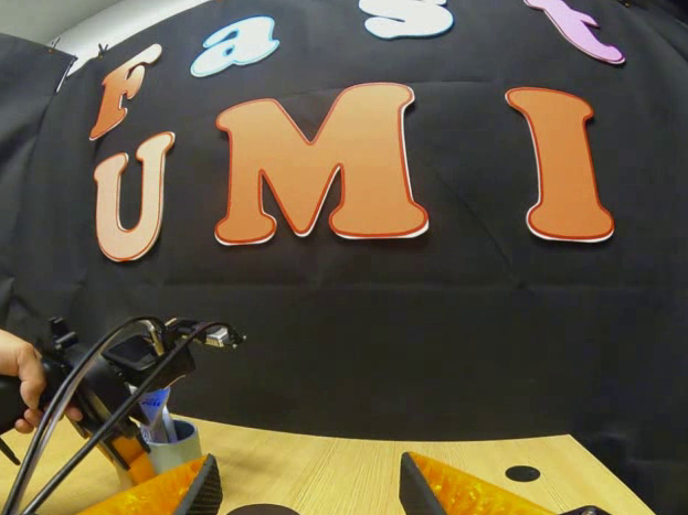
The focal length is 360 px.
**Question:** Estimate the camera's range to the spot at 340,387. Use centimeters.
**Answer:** 53.4 cm

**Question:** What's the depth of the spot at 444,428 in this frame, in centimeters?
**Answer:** 49.6 cm

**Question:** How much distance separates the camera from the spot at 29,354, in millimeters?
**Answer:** 191 mm

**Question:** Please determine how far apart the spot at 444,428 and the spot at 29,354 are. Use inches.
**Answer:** 22.4 in

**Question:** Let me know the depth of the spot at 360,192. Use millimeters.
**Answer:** 521 mm

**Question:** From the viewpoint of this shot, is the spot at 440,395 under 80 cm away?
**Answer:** Yep

